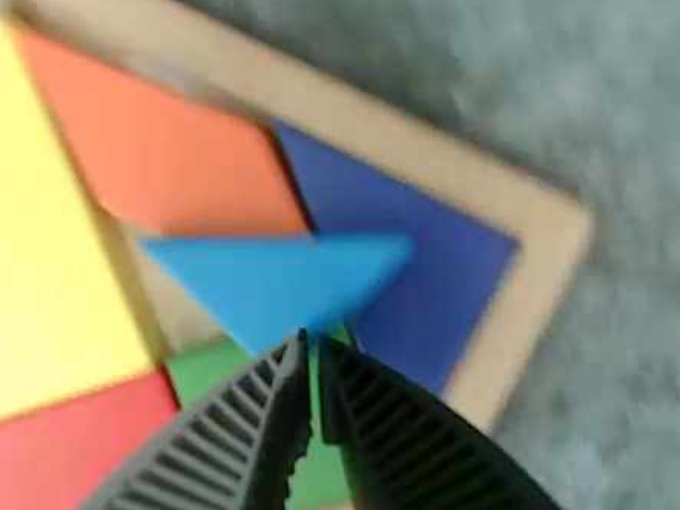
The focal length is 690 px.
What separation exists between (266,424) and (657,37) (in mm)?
94

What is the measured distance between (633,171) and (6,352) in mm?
126

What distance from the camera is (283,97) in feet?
0.41

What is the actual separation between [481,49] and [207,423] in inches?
3.16

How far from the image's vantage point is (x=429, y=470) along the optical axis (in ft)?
0.30

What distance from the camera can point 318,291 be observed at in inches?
4.92

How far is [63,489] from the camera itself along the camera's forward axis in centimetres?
14.4

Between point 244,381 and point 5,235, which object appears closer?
point 244,381

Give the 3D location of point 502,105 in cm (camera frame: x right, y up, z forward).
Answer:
(3.0, 2.8, 12.7)

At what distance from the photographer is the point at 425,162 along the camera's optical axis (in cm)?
12.2

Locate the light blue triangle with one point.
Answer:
(280, 281)

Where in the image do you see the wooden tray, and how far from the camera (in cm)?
(545, 223), 12.0 cm

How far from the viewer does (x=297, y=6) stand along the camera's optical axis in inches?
5.11

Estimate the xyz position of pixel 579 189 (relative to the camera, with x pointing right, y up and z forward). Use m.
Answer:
(0.044, 0.012, 0.127)

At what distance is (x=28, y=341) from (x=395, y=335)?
7.3 cm

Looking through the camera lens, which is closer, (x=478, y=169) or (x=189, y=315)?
(x=478, y=169)

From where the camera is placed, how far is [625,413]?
0.431 ft

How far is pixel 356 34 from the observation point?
0.13m
